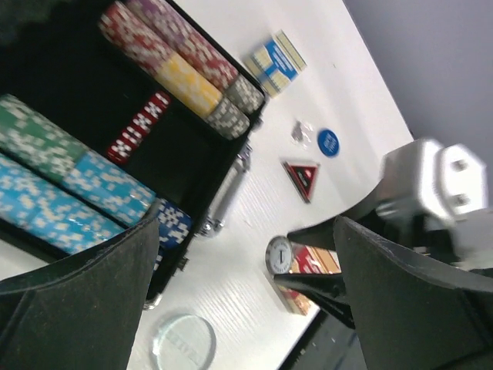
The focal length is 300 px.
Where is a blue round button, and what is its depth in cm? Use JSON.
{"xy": [327, 140], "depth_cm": 50.0}
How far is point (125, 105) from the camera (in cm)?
31.3
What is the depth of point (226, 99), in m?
0.345
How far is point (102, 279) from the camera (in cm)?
9.1
